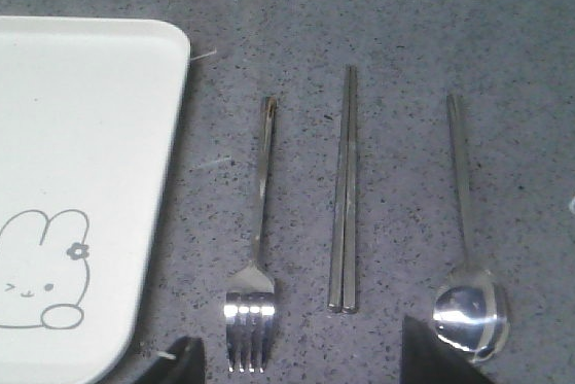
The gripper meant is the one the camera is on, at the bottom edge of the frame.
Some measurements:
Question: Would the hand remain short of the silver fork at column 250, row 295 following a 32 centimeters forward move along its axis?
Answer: no

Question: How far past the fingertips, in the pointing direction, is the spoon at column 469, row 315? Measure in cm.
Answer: around 12.7 centimeters

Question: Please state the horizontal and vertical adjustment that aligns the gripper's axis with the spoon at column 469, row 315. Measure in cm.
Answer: 8.3 centimeters right, 5.8 centimeters down

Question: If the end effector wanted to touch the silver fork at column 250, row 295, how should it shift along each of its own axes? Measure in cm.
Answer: 2.7 centimeters left, 5.1 centimeters down, 13.3 centimeters forward

